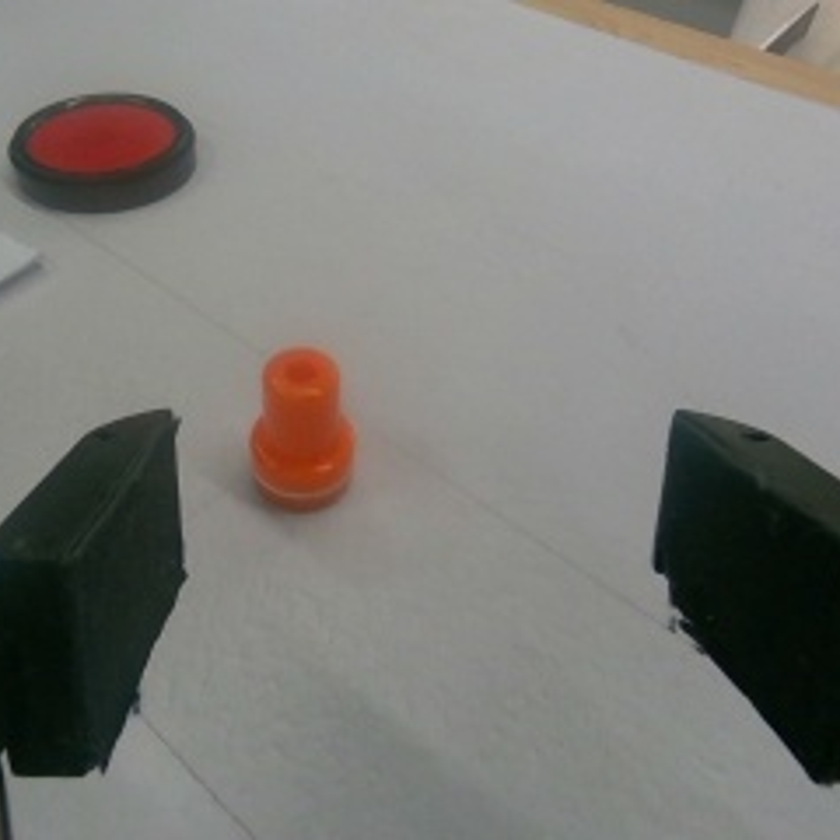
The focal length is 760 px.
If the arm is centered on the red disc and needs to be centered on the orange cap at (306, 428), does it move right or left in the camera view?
right
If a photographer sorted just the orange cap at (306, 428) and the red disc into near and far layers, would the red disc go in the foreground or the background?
the background
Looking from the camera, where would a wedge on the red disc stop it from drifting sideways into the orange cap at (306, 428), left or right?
right
